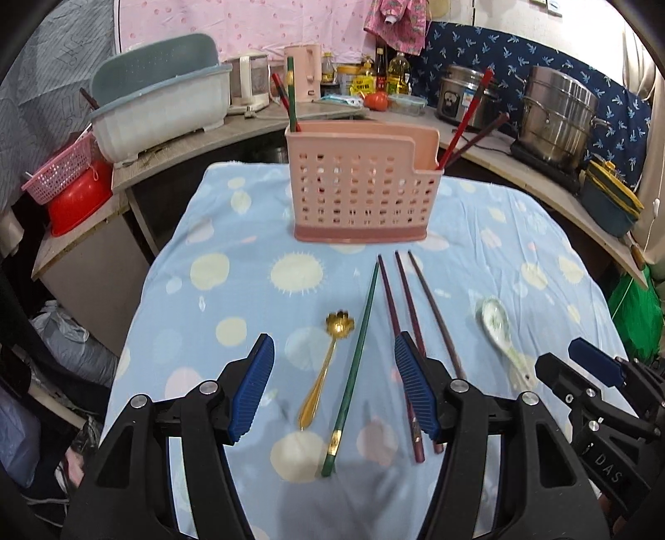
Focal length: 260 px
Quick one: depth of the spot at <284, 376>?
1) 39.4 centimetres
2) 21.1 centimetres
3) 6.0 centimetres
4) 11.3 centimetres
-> 2
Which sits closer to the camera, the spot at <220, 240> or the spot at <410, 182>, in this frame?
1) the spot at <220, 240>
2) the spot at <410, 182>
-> 2
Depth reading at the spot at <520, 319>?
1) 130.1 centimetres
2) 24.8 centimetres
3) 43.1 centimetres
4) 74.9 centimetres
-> 2
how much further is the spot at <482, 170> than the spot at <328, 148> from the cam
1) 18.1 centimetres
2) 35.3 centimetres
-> 2
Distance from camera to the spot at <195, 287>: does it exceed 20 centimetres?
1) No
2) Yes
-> 2
